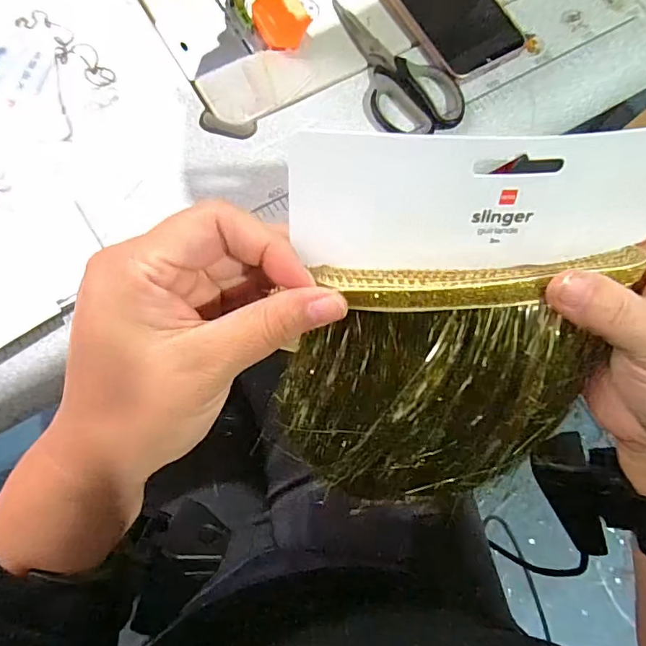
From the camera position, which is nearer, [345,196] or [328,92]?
[345,196]

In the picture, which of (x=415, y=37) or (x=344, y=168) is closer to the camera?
(x=344, y=168)

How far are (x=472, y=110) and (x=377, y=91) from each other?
7.7cm

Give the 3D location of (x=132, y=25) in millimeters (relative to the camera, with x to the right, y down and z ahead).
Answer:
(-151, -236, 399)

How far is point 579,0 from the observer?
0.441m

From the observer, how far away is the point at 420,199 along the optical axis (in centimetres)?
18.9

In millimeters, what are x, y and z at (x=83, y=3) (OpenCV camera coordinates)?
(-191, -255, 401)

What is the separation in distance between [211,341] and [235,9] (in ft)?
1.119

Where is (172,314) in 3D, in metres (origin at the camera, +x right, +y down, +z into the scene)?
(-0.056, -0.003, 0.186)

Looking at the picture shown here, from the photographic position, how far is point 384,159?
7.13 inches

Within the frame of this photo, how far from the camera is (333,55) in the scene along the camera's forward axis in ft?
1.333

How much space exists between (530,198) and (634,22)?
1.253 feet

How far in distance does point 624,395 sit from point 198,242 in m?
0.193

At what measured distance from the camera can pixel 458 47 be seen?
1.785 ft

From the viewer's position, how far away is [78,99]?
0.364 m

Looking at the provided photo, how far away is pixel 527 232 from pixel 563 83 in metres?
0.298

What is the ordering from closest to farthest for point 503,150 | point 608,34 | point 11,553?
1. point 503,150
2. point 11,553
3. point 608,34

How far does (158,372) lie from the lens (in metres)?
0.179

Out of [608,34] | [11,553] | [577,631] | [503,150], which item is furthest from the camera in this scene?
[577,631]

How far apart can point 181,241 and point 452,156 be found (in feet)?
0.333

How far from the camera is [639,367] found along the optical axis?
0.207 metres

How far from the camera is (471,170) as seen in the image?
181 millimetres

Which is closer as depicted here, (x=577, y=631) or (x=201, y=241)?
(x=201, y=241)
